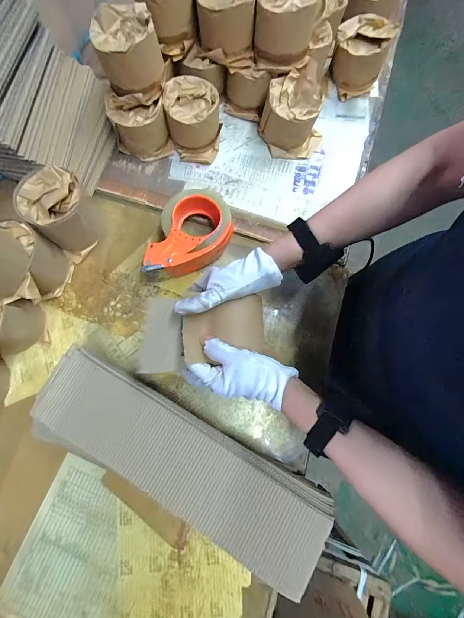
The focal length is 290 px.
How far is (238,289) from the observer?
14.74 inches

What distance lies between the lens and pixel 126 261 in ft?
1.657

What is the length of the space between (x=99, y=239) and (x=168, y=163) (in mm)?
193

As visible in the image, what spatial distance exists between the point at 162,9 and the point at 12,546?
844 mm

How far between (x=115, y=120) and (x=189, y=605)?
73.6cm

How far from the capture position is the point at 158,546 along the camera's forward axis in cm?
44.2

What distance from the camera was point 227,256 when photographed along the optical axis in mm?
511

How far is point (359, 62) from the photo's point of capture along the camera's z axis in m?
0.537

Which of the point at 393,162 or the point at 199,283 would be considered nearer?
the point at 393,162

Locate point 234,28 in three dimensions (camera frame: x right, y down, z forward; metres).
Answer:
(0.003, -0.450, 0.440)

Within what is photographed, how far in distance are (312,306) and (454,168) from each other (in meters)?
0.265

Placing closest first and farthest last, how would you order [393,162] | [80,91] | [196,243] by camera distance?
[393,162] < [196,243] < [80,91]

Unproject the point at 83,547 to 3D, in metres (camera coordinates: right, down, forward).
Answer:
(-0.212, 0.339, 0.439)

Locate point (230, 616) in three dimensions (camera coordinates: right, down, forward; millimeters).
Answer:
(-3, 421, 436)

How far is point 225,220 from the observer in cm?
45.9

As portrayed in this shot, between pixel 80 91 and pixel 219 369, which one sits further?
pixel 80 91

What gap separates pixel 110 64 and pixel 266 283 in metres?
0.400

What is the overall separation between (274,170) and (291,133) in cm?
6.9

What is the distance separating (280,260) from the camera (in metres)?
0.387

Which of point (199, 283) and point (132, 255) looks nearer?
point (199, 283)

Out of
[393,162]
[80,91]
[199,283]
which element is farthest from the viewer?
[80,91]

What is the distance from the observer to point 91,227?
19.48 inches

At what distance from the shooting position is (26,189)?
429 mm
